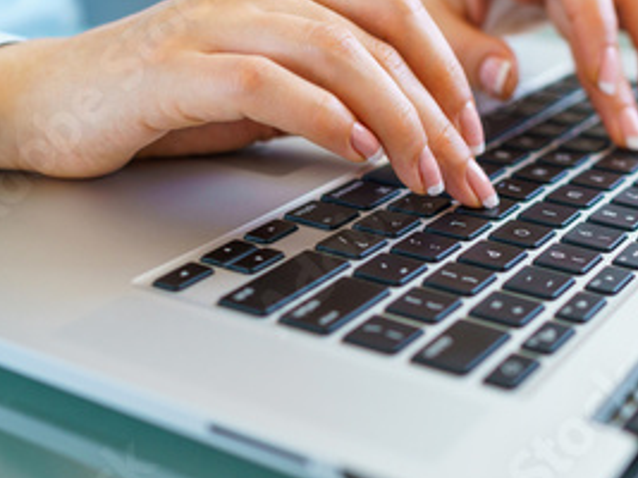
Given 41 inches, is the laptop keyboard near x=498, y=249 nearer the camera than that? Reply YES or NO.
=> YES
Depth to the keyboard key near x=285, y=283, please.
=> 17.8 inches
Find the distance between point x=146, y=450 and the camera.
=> 16.8 inches
